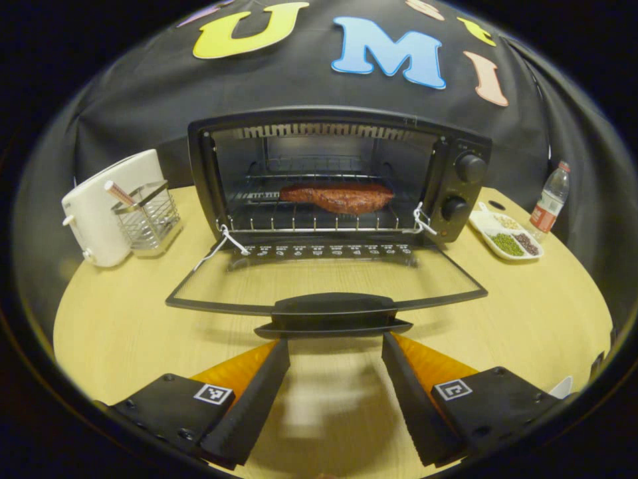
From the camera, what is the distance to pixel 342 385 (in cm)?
13.6

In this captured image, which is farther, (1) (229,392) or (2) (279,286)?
(2) (279,286)

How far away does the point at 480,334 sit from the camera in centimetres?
15.9

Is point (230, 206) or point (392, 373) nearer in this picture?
point (392, 373)

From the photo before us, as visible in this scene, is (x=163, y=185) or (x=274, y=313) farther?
(x=163, y=185)

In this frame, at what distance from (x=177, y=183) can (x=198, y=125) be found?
46.5 cm

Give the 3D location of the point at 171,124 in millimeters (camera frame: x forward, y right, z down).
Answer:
(401, -417, -364)

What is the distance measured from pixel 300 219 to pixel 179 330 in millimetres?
221

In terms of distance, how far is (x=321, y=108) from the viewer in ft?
0.542

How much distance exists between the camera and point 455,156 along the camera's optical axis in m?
0.192

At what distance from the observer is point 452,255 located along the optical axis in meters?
0.277

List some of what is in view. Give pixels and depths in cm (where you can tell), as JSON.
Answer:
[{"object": "black electric oven", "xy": [462, 152], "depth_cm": 18.6}, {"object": "white toaster", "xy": [97, 207]}, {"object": "water bottle", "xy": [546, 203]}, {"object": "wire utensil holder", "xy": [148, 211]}]

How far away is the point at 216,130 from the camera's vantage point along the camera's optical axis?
0.175m

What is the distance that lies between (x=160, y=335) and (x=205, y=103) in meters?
0.590

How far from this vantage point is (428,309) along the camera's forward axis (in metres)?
0.201

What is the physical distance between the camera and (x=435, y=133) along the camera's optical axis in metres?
0.177

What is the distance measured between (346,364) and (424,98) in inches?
28.02

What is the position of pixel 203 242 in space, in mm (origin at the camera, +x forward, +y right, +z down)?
(318, -193, 5)
